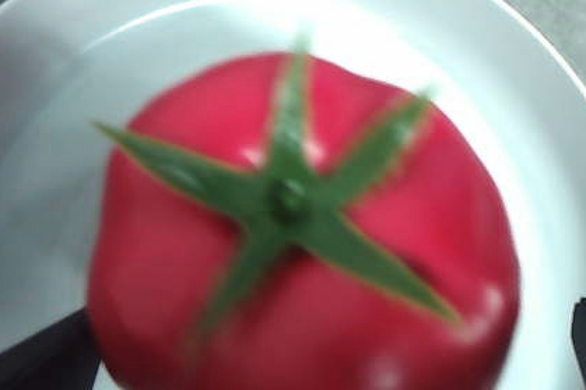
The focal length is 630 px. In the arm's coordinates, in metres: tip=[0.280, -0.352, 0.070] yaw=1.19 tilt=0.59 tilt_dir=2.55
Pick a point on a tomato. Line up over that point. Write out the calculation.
Tomato: pixel (304, 278)
Going straight down, the gripper lands at: (345, 319)
Offset right in the image ≈ -0.010 m
Offset up in the image ≈ 0.006 m
Image right, in the arm's axes = (cos(yaw), sin(yaw)) = (cos(1.19), sin(1.19)) = (0.372, 0.928)
Image up, in the arm's axes = (-sin(yaw), cos(yaw)) = (-0.928, 0.372)
Move = offset right × image right + offset up × image up = -0.010 × (0.372, 0.928) + 0.006 × (-0.928, 0.372) = (-0.009, -0.007) m
New position = tip + move = (0.280, -0.352) + (-0.009, -0.007) = (0.271, -0.359) m
Distance to move = √((-0.009)² + (-0.007)²) = 0.011 m
Already lined up (within 0.02 m)? 0.011 < 0.02, so yes
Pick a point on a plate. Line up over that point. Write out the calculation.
Plate: pixel (554, 111)
Going straight down, the gripper lands at: (345, 319)
Offset right in the image ≈ 0.064 m
Offset up in the image ≈ 0.055 m
Image right, in the arm's axes = (cos(yaw), sin(yaw)) = (cos(1.19), sin(1.19)) = (0.372, 0.928)
Image up, in the arm's axes = (-sin(yaw), cos(yaw)) = (-0.928, 0.372)
Move = offset right × image right + offset up × image up = 0.064 × (0.372, 0.928) + 0.055 × (-0.928, 0.372) = (-0.027, 0.080) m
New position = tip + move = (0.280, -0.352) + (-0.027, 0.080) = (0.253, -0.272) m
Distance to move = √((-0.027)² + 0.080²) = 0.084 m
Already lined up (within 0.02 m)? 0.084 ≥ 0.02, so no
